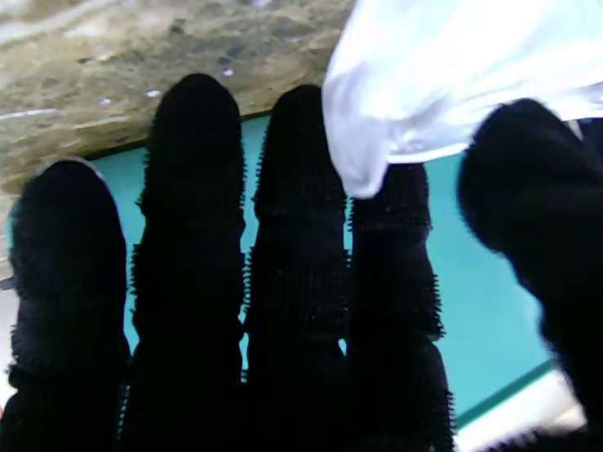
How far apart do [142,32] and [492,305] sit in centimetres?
18.1

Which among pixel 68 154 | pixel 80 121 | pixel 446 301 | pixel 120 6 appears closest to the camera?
pixel 120 6

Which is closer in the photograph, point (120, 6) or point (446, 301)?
point (120, 6)

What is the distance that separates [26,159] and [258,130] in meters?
0.085

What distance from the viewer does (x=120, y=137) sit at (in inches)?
6.11

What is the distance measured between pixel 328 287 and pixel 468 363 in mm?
125

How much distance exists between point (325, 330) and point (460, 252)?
0.134 m

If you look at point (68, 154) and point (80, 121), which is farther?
point (68, 154)

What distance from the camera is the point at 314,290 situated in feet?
0.301

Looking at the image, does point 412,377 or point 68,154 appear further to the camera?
point 68,154

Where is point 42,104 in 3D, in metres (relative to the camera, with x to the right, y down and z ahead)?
(-0.067, -0.031, 0.112)

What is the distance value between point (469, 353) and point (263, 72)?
0.465 feet

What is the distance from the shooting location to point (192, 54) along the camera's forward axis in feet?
0.384

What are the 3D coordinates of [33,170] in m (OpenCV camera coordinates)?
(-0.095, -0.020, 0.154)

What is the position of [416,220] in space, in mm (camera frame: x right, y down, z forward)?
(28, -1, 110)

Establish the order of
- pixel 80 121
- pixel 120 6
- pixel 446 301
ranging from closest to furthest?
pixel 120 6, pixel 80 121, pixel 446 301

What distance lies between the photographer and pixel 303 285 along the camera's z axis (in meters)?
0.091

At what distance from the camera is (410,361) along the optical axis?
102mm

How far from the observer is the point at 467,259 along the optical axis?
0.682 ft

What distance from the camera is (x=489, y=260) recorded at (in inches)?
8.36

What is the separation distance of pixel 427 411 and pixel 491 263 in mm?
132

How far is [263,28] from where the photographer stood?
4.64 inches

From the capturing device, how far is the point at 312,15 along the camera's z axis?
12.1cm
